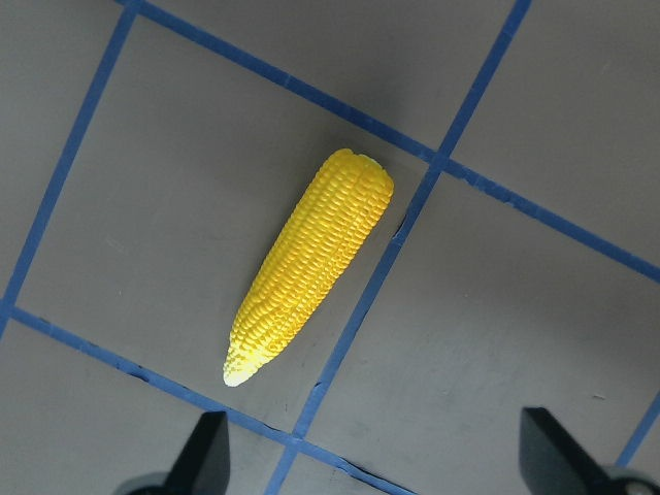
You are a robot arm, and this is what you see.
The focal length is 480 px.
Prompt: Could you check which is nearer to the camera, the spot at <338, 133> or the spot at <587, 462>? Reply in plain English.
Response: Comparing how far the spot at <338, 133> and the spot at <587, 462> are from the camera, the nearer is the spot at <587, 462>.

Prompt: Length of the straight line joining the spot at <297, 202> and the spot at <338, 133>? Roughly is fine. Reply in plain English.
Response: Between the spot at <297, 202> and the spot at <338, 133>, the distance is 2 inches.

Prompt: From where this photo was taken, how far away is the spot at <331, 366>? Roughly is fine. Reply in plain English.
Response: Along the camera's viewing axis, the spot at <331, 366> is 14 inches out.

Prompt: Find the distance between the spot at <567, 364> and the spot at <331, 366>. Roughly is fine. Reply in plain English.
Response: Measured point to point, the spot at <567, 364> and the spot at <331, 366> are 7 inches apart.

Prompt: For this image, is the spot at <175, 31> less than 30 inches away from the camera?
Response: yes

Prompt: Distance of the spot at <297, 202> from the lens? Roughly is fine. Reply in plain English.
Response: In this image, the depth of the spot at <297, 202> is roughly 14 inches.

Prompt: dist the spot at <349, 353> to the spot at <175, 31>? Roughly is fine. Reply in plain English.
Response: The estimated distance from the spot at <175, 31> to the spot at <349, 353> is 10 inches.

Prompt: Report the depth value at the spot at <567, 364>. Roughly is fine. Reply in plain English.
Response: The camera is separated from the spot at <567, 364> by 14 inches.

